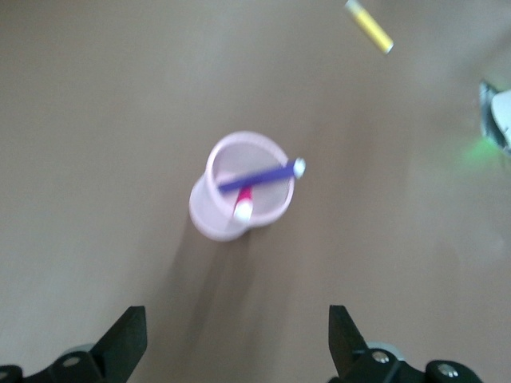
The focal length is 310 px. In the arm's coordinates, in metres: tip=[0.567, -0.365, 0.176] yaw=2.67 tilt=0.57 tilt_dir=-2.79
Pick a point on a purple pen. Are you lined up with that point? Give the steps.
Purple pen: at (295, 167)
Going straight down, the gripper lands at: (181, 305)
Error right in the picture ≈ 0.064 m
Error up in the picture ≈ 0.108 m
Picture right, in the arm's axes = (cos(yaw), sin(yaw)) = (cos(2.67), sin(2.67)) = (-0.891, 0.454)
Picture up, in the arm's axes = (-sin(yaw), cos(yaw)) = (-0.454, -0.891)
Move = error right × picture right + error up × picture up = 0.064 × (-0.891, 0.454) + 0.108 × (-0.454, -0.891) = (-0.106, -0.067) m
Goal = tip + move = (0.567, -0.365) + (-0.106, -0.067) = (0.461, -0.432) m
Length of the move = √((-0.106)² + (-0.067)²) = 0.125 m
Lined up (within 0.02 m)? 0.125 ≥ 0.02, so no
